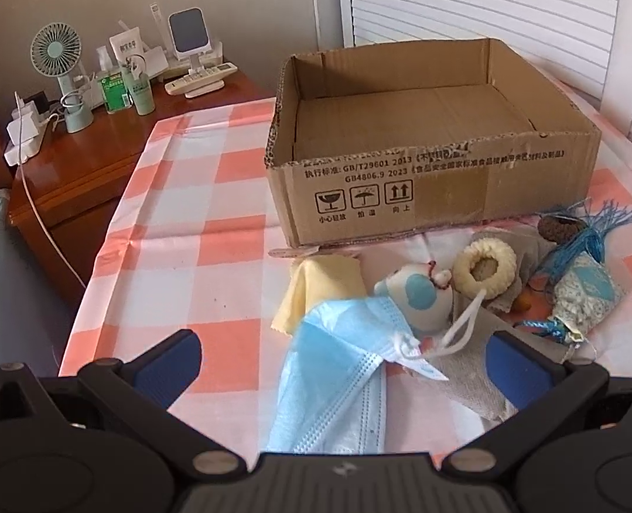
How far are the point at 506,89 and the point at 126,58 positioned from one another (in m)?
0.60

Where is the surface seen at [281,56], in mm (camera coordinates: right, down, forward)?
(-96, -520, 1054)

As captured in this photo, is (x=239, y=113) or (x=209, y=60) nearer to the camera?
(x=239, y=113)

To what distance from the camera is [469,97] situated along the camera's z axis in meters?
0.47

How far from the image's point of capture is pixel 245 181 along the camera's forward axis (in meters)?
0.42

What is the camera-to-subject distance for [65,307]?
69.3 cm

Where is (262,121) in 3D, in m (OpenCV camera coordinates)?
(-0.066, -0.162, 0.507)

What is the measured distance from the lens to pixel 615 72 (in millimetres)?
406

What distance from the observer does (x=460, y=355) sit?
0.23 metres

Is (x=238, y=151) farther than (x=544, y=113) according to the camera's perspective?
Yes

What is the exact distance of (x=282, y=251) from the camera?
34.0cm

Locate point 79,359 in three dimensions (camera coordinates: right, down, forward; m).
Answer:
(-0.181, 0.080, 0.292)

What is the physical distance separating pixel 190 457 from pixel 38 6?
1.03m

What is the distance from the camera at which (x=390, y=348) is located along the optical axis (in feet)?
0.65

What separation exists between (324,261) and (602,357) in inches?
7.85

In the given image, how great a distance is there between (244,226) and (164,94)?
21.32 inches

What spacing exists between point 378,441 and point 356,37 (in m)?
1.03

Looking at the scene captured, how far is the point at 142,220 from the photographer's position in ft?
1.29

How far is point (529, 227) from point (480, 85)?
0.25 m

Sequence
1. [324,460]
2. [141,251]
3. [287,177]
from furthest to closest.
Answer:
[141,251] > [287,177] > [324,460]

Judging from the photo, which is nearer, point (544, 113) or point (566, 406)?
point (566, 406)

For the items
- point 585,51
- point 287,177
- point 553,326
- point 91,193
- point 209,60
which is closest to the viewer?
point 553,326

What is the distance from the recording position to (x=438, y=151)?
28.3 cm
